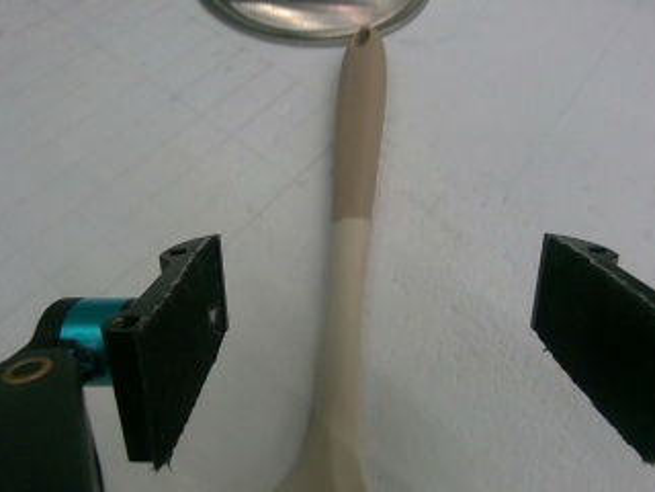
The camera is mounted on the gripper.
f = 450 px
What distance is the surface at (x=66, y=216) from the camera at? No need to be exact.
7 inches.

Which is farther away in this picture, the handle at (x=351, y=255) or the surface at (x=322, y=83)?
The surface at (x=322, y=83).

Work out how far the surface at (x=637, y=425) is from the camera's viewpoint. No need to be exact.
3 inches.

